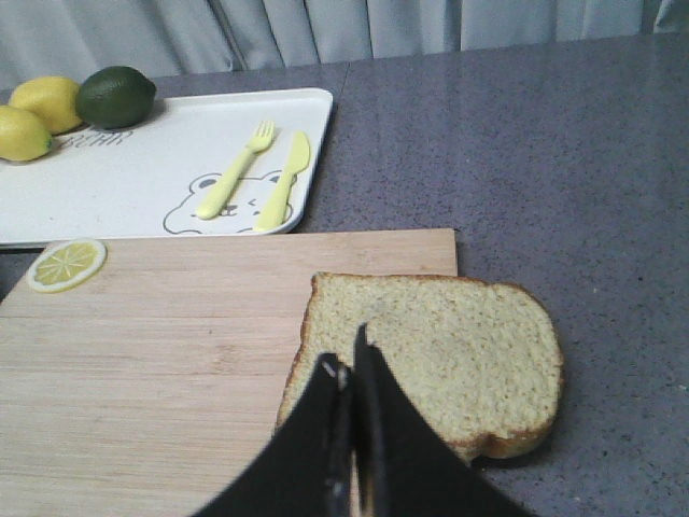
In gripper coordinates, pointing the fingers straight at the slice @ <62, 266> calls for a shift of 21.6 centimetres left and 8.6 centimetres down.
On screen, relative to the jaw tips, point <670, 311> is higher.
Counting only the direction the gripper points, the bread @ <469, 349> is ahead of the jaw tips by 15.2 centimetres.
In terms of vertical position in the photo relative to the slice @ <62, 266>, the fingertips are further down.
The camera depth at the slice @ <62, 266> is 40.5 centimetres.
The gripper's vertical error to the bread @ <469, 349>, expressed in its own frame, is 8.2 centimetres down.
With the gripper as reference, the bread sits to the right.
